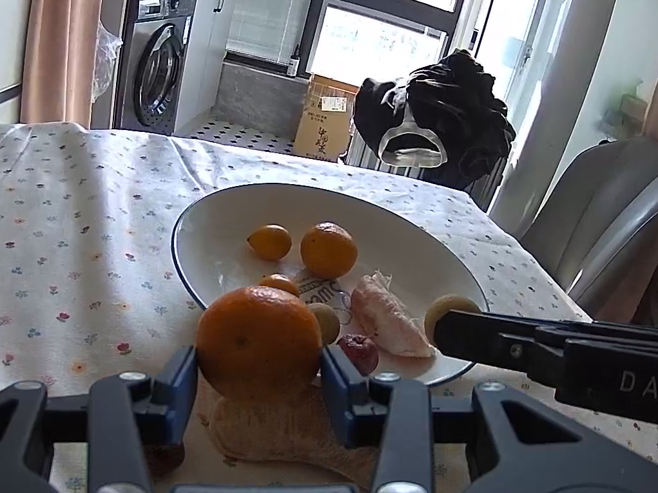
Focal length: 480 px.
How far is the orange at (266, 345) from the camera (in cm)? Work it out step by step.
Actual size: about 3.7 cm
Edges: (195, 345), (321, 345)
Size in pixels = 321 - 195 = 126 px
Depth = focal length * actual size / size in pixels = 480 * 3.7 / 126 = 14.1 cm
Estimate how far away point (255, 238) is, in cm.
33.6
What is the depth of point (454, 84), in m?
1.17
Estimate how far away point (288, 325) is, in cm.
13.5
